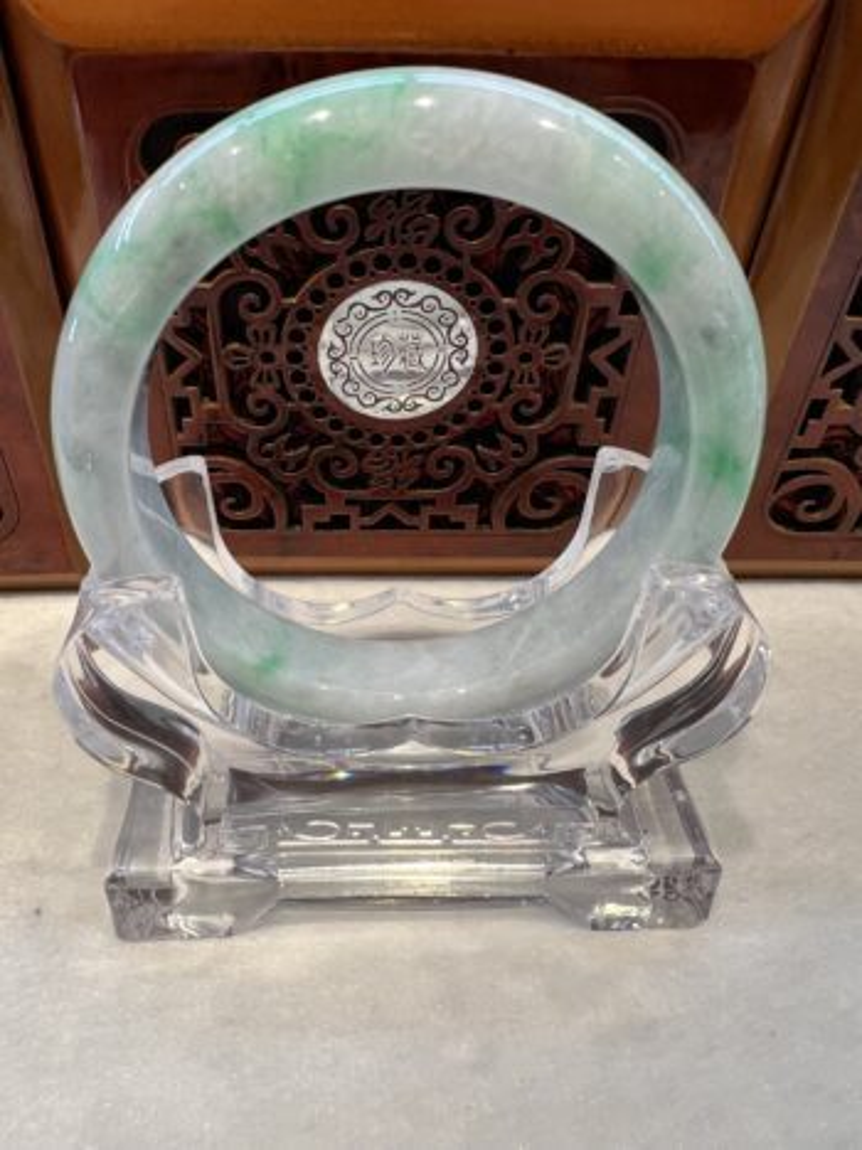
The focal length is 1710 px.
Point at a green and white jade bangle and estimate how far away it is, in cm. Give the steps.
Pixel: (414, 156)
Endpoints: (55, 402), (759, 338)
Apparent size = √((759 - 55)² + (402 - 338)²) = 707 px
Real size ≈ 7.0 cm
Distance = focal length × real size / apparent size = 1710 × 7.0 / 707 = 16.9 cm
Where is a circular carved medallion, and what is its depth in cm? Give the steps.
Pixel: (397, 348)
Endpoints: (318, 360), (476, 341)
Apparent size = √((476 - 318)² + (360 - 341)²) = 159 px
Real size ≈ 2.1 cm
Distance = focal length × real size / apparent size = 1710 × 2.1 / 159 = 22.6 cm
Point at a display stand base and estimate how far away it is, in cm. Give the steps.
Pixel: (412, 853)
Endpoints: (116, 858), (708, 848)
Apparent size = √((708 - 116)² + (858 - 848)²) = 592 px
Real size ≈ 6.7 cm
Distance = focal length × real size / apparent size = 1710 × 6.7 / 592 = 19.4 cm
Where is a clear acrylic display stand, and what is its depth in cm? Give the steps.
Pixel: (407, 774)
Endpoints: (92, 754), (742, 725)
Apparent size = √((742 - 92)² + (754 - 725)²) = 651 px
Real size ≈ 7.4 cm
Distance = focal length × real size / apparent size = 1710 × 7.4 / 651 = 19.4 cm
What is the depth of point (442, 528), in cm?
24.6
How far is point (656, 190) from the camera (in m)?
0.165
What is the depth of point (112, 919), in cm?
19.1
